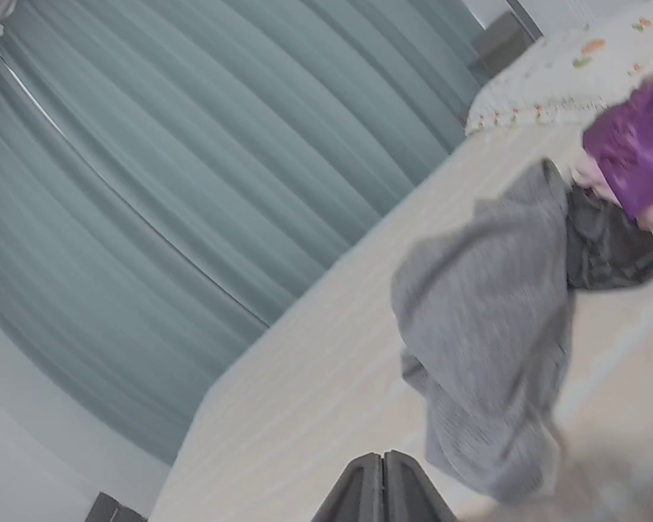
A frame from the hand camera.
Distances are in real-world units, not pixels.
distance from the point at [246, 401] to the point at [597, 79] is roughly 101.2 cm
The point at [409, 122] is at a depth of 125.4 cm.
The distance from the camera to the point at [123, 317] is 159.8 cm.
